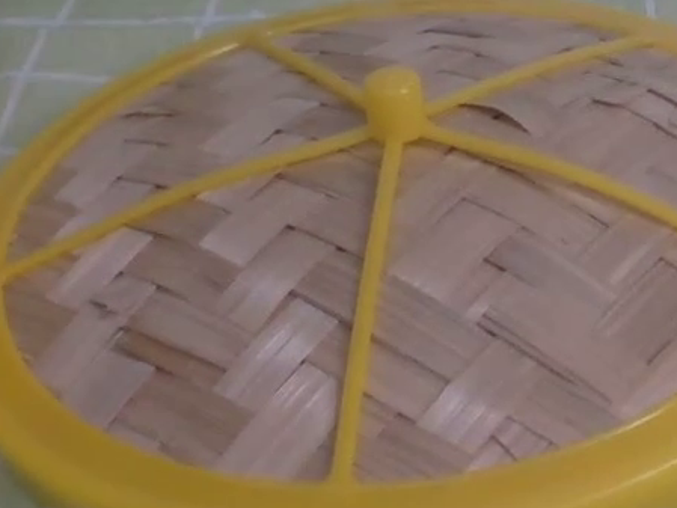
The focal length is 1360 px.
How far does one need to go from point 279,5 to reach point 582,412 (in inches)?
9.66

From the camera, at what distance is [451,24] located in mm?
408

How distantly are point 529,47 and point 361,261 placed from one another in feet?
0.349

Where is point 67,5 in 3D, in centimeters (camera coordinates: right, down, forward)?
(-8.9, -8.3, 49.7)

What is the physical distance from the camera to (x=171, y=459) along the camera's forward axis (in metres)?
0.288

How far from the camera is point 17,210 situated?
0.368 meters

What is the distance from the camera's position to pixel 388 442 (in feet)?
0.911

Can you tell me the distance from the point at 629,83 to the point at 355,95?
0.073m

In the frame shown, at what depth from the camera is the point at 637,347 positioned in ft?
0.941

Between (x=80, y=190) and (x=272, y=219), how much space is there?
0.202 ft

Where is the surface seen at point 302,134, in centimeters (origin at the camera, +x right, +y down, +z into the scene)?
(-0.8, -2.9, 35.1)

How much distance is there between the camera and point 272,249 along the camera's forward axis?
1.050ft

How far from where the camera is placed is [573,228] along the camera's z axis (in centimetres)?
31.2

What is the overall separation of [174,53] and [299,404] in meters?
0.170

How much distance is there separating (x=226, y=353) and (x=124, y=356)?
0.024 metres

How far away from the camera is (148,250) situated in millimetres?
333

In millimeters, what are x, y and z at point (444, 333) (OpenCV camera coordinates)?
(22, 17, 293)

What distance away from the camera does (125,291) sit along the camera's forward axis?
0.325m
